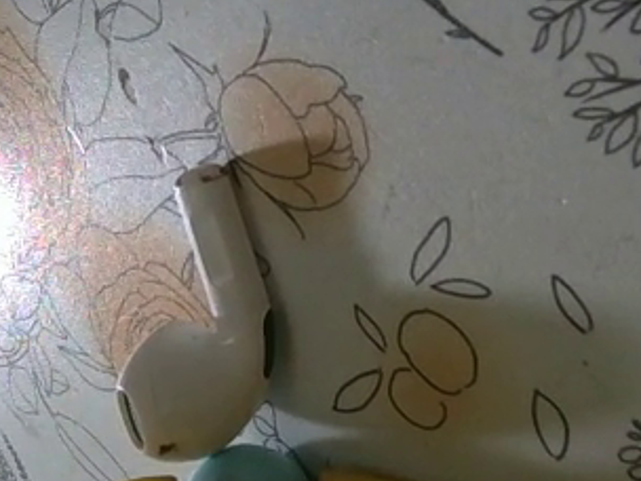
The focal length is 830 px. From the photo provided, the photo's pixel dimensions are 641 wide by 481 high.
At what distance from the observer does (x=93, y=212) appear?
4.29 inches

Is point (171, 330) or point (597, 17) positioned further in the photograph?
point (171, 330)

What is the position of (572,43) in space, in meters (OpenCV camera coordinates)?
(0.019, -0.015, 0.065)

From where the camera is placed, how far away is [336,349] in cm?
8.9

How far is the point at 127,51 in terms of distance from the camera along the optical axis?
0.10 meters

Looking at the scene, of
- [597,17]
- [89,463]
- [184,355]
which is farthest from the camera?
[89,463]

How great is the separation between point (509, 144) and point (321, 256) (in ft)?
0.08

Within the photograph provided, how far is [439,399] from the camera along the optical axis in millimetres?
83

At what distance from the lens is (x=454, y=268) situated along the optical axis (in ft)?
0.25

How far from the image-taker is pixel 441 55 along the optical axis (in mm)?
72

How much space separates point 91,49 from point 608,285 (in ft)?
0.22

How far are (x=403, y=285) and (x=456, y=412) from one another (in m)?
0.01

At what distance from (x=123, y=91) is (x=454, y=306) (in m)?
0.05

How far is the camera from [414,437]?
0.284 ft

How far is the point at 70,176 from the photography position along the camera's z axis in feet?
0.36

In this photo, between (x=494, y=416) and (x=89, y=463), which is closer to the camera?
(x=494, y=416)

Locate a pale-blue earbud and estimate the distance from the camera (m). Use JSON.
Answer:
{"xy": [218, 380], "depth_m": 0.089}

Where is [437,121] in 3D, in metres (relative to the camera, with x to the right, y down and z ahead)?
(0.010, -0.011, 0.074)
